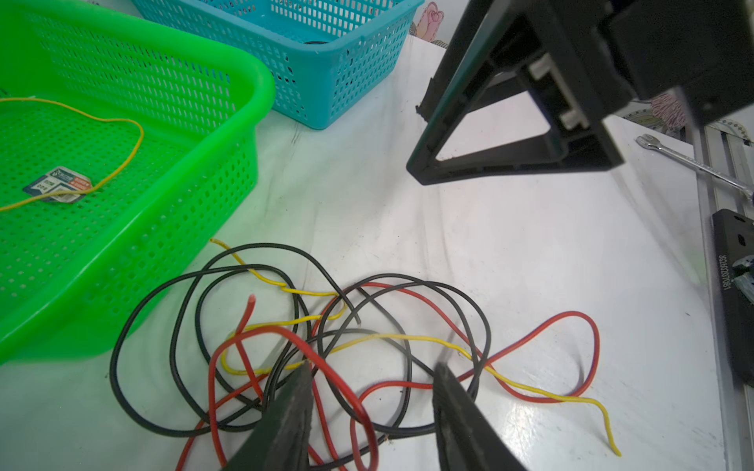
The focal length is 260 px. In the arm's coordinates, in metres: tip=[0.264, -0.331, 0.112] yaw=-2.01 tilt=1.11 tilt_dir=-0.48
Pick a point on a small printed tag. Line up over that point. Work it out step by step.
Small printed tag: at (61, 179)
Where the gripper would land: (360, 405)
Error right in the picture ≈ -0.288 m
Error up in the picture ≈ 0.168 m
Picture right, in the arm's axes = (cos(yaw), sin(yaw)) = (cos(-2.01), sin(-2.01)) = (-0.425, -0.905)
Picture up, in the arm's axes = (-sin(yaw), cos(yaw)) = (0.905, -0.425)
Move = error right × picture right + error up × picture up = -0.288 × (-0.425, -0.905) + 0.168 × (0.905, -0.425) = (0.274, 0.189) m
Goal = tip + move = (0.264, -0.331) + (0.274, 0.189) = (0.538, -0.142) m
Length of the move = √(0.274² + 0.189²) = 0.333 m
Lined up before moving (within 0.02 m)? 0.333 ≥ 0.02, so no
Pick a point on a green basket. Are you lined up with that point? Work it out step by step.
Green basket: at (87, 254)
Where the gripper would land: (360, 405)
Error right in the picture ≈ -0.129 m
Error up in the picture ≈ 0.046 m
Picture right, in the arm's axes = (cos(yaw), sin(yaw)) = (cos(-2.01), sin(-2.01)) = (-0.425, -0.905)
Picture up, in the arm's axes = (-sin(yaw), cos(yaw)) = (0.905, -0.425)
Move = error right × picture right + error up × picture up = -0.129 × (-0.425, -0.905) + 0.046 × (0.905, -0.425) = (0.096, 0.097) m
Goal = tip + move = (0.264, -0.331) + (0.096, 0.097) = (0.360, -0.234) m
Length of the move = √(0.096² + 0.097²) = 0.136 m
Lined up (within 0.02 m)? 0.136 ≥ 0.02, so no
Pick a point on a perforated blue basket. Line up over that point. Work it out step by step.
Perforated blue basket: at (328, 46)
Where the gripper would land: (360, 405)
Error right in the picture ≈ -0.040 m
Error up in the picture ≈ 0.240 m
Picture right, in the arm's axes = (cos(yaw), sin(yaw)) = (cos(-2.01), sin(-2.01)) = (-0.425, -0.905)
Picture up, in the arm's axes = (-sin(yaw), cos(yaw)) = (0.905, -0.425)
Move = error right × picture right + error up × picture up = -0.040 × (-0.425, -0.905) + 0.240 × (0.905, -0.425) = (0.234, -0.066) m
Goal = tip + move = (0.264, -0.331) + (0.234, -0.066) = (0.498, -0.397) m
Length of the move = √(0.234² + (-0.066)²) = 0.243 m
Lined up before moving (within 0.02 m)? 0.243 ≥ 0.02, so no
